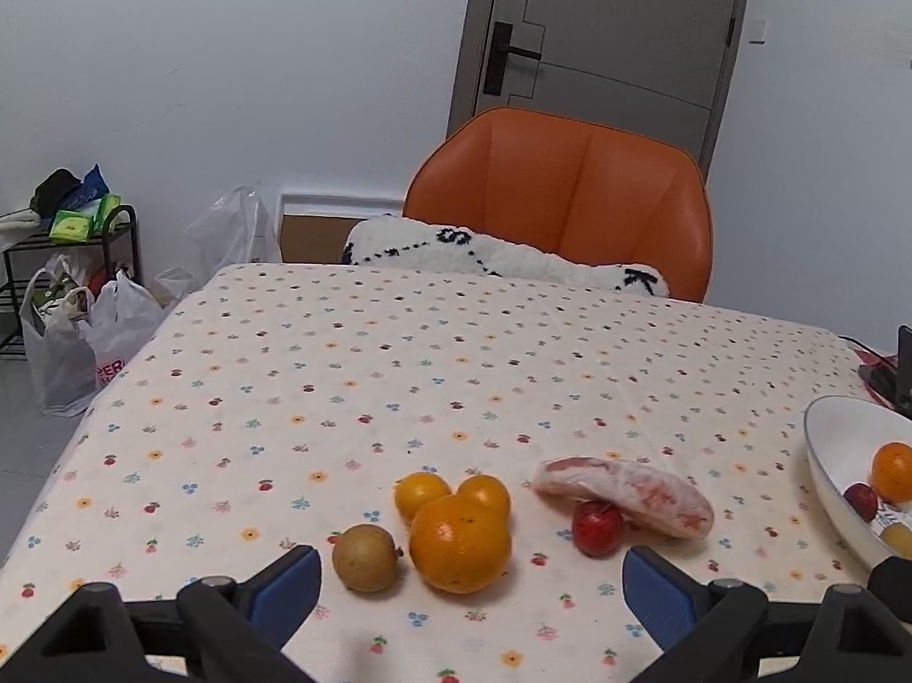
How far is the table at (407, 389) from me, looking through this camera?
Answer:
33 centimeters
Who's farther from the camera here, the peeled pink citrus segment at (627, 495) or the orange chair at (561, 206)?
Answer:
the orange chair
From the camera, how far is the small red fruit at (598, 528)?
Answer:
23 centimeters
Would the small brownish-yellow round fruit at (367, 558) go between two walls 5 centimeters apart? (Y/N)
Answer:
Y
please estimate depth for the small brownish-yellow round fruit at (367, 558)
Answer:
20 centimeters
